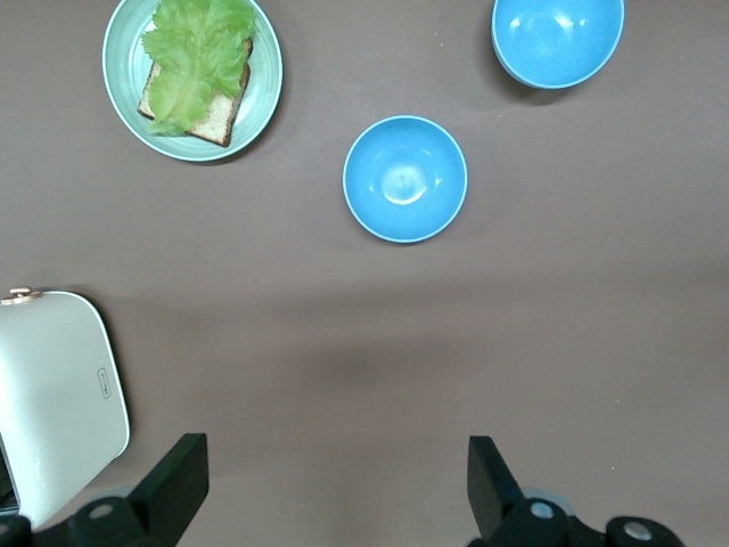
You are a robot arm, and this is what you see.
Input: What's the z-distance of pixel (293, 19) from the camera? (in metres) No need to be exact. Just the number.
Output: 0.49
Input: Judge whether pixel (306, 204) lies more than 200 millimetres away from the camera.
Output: yes
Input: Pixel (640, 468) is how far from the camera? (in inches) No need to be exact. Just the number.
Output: 23
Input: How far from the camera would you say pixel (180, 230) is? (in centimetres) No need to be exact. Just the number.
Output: 54
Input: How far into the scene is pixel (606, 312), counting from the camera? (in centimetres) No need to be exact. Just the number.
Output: 55
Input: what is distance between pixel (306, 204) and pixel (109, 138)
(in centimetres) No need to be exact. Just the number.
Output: 25
